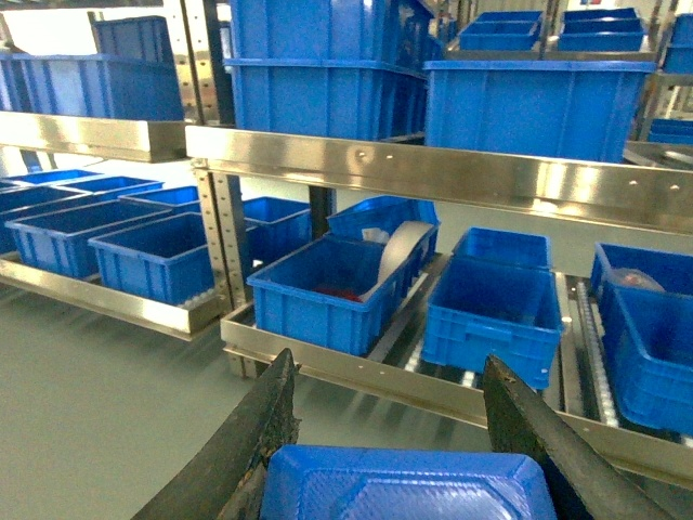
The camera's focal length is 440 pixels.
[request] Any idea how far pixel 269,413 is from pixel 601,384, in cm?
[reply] 120.6 centimeters
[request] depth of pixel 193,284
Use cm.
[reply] 139.2 centimeters
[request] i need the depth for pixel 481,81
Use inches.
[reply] 28.6 inches
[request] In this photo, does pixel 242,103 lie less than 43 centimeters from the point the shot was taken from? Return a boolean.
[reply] false
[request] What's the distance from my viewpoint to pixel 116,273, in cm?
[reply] 141.5 centimeters
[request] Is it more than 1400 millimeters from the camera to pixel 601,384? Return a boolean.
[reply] false
